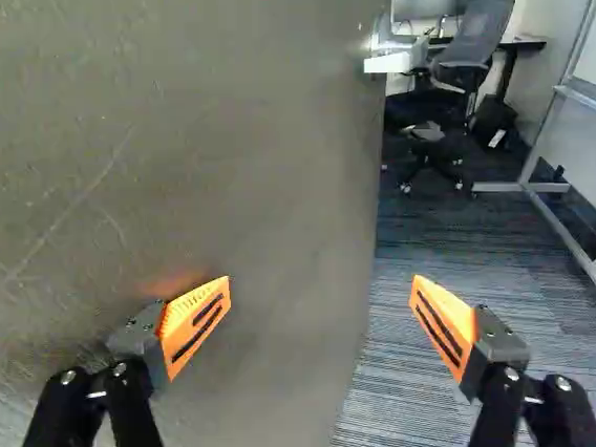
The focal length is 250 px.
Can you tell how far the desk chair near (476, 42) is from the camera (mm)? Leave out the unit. 1349
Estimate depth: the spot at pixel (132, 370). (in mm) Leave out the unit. 107
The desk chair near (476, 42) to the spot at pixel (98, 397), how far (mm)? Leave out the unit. 1986
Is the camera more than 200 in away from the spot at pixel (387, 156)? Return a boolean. False
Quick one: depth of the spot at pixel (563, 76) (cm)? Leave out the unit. 112.2
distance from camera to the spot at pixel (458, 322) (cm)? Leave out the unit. 12.4
